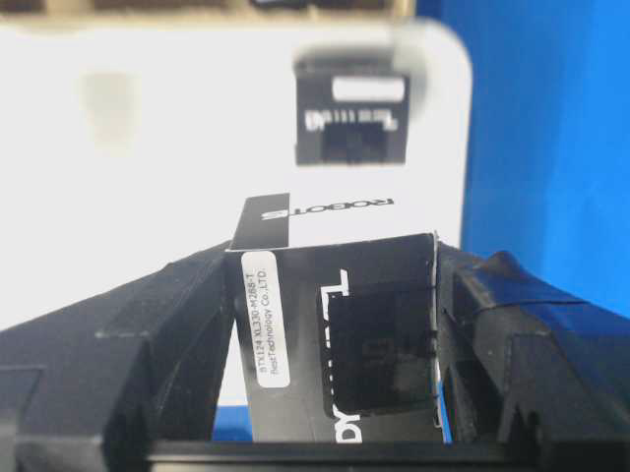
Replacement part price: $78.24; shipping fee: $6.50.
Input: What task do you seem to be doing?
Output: I seem to be picking up or placing a small servo motor over a white surface.
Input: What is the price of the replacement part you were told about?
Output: It is $78.24.
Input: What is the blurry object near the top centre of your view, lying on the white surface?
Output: It is a small black, box-shaped item with white markings, possibly a servo motor.
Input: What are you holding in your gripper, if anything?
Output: I seem to be holding a small black and white servo motor with a white label on its side.
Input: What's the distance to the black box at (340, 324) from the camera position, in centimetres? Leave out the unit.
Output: 14.6
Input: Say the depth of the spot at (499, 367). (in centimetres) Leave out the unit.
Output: 9.9
